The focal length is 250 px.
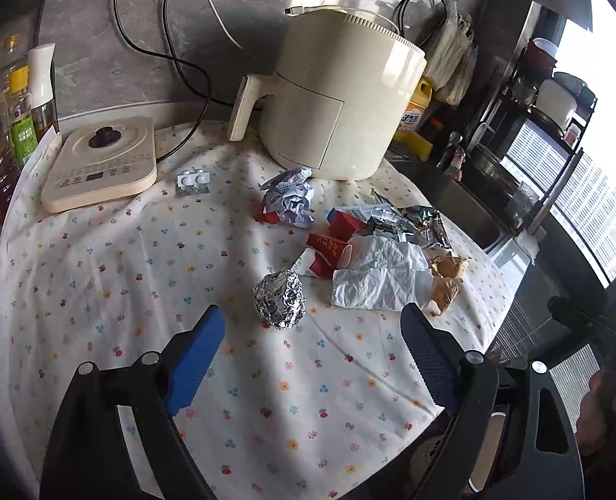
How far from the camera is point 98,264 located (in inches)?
7.18

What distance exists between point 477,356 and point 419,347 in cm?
2.6

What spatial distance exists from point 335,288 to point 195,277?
0.431 feet

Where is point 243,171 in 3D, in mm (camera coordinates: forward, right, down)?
(331, -89, -108)

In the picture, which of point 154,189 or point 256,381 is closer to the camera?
point 256,381

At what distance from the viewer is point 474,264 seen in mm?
353

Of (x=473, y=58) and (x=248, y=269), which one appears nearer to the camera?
(x=248, y=269)

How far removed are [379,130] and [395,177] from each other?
139 mm

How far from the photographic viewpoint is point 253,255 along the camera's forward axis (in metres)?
0.24

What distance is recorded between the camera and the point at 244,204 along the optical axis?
0.29 m

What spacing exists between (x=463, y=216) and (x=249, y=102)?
647 mm

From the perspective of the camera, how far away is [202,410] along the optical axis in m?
0.14

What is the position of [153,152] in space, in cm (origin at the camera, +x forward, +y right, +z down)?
(27.7, -20.8, -12.8)

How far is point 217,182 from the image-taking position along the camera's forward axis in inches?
12.43

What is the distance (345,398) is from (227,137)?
38.1 cm

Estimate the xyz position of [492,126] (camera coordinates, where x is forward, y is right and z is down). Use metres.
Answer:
(0.653, 0.668, -0.437)

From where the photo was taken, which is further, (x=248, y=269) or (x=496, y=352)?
(x=496, y=352)

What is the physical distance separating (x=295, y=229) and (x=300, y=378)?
6.68 inches

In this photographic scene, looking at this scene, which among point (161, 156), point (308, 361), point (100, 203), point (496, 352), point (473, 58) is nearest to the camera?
point (308, 361)

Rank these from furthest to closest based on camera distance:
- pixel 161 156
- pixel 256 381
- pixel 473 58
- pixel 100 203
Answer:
pixel 473 58 → pixel 161 156 → pixel 100 203 → pixel 256 381

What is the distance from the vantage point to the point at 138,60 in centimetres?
26.5

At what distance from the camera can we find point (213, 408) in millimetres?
147

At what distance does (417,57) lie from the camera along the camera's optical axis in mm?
255
